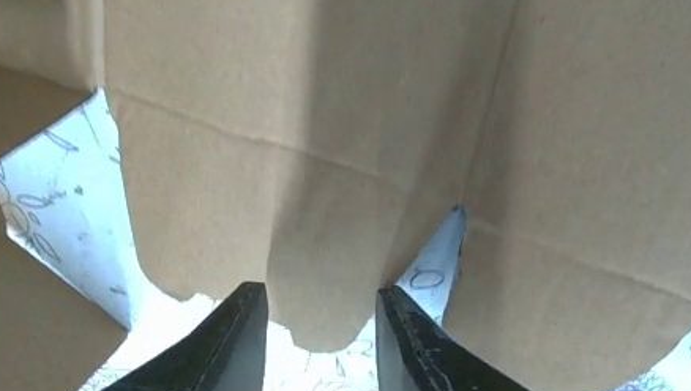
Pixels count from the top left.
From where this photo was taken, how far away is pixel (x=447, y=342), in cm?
10.7 centimetres.

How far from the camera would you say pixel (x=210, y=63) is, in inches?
5.8 inches.

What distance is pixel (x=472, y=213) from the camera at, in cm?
13.7 centimetres.

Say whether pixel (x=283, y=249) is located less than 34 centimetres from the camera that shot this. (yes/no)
Yes.

